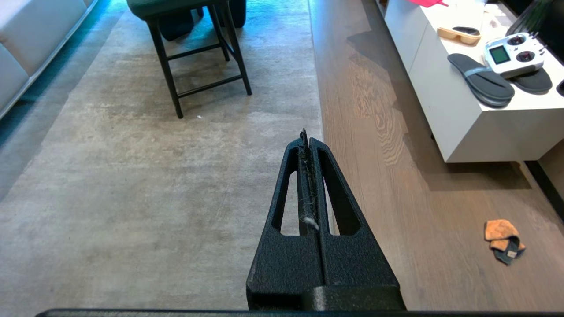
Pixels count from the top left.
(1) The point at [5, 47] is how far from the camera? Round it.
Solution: I'd estimate 1.4 meters.
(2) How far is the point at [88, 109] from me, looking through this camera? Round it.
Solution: The depth is 1.6 meters.
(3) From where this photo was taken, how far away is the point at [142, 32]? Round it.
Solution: It's 2.1 meters away.
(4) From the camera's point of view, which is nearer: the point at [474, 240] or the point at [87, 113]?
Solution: The point at [474, 240], by the look of it.
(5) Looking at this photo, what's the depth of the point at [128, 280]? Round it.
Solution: I'd estimate 1.1 meters.
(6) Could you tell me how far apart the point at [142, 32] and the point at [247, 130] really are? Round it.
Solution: Roughly 1.3 meters.
